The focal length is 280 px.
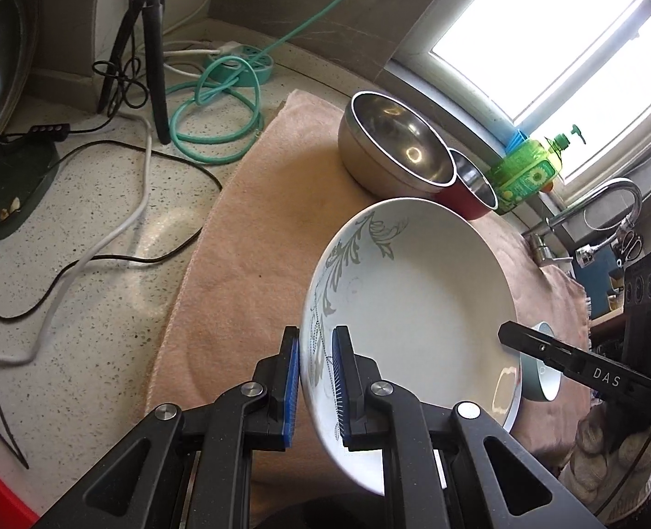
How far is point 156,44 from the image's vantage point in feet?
0.551

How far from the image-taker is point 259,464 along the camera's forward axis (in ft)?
0.521

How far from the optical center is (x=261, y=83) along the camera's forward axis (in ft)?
1.234

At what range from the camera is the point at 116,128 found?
0.237 meters

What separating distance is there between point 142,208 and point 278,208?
0.126 meters

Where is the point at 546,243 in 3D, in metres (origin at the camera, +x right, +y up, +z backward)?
(0.676, 0.062, -0.670)

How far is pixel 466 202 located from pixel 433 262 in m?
0.200

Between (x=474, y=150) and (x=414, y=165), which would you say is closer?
(x=414, y=165)

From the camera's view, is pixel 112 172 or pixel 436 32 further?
pixel 436 32

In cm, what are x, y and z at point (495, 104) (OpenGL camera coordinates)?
(42.6, 39.5, -52.6)

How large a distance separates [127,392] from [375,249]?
0.207 metres

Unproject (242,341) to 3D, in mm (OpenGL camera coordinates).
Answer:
(-59, -55, -191)

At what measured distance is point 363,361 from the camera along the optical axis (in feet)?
0.301

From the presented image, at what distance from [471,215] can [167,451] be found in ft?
1.321

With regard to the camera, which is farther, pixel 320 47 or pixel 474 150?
pixel 474 150

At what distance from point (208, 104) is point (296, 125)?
133 mm

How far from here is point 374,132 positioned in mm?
298

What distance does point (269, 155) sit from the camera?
263 mm

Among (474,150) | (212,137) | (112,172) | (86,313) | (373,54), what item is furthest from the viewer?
(474,150)

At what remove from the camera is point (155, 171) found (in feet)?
0.796

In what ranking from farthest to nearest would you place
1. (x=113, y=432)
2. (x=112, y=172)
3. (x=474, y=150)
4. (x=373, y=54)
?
(x=474, y=150), (x=373, y=54), (x=112, y=172), (x=113, y=432)

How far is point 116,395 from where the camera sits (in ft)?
0.503

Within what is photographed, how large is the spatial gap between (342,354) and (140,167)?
0.276 meters
